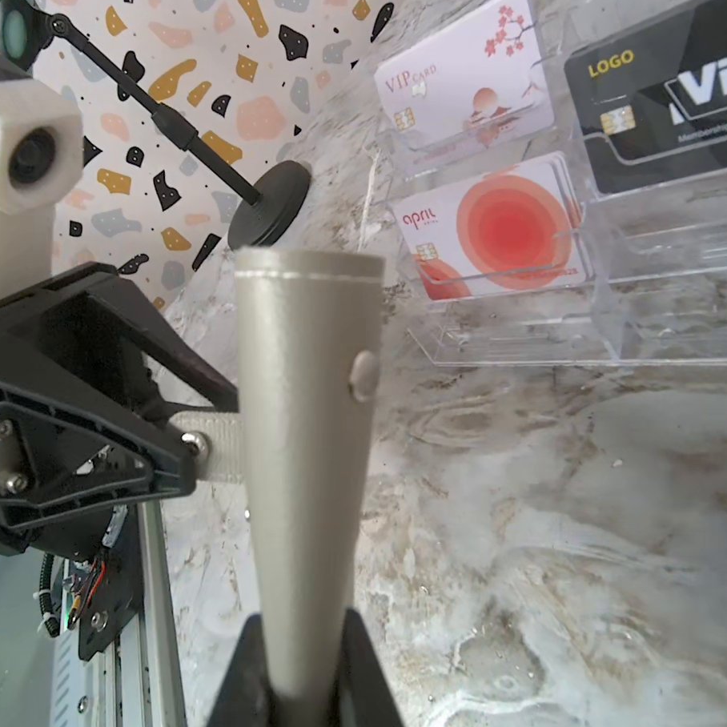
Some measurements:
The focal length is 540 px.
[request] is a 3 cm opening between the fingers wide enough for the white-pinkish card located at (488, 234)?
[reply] No
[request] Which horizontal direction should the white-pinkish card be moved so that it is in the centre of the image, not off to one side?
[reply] Left
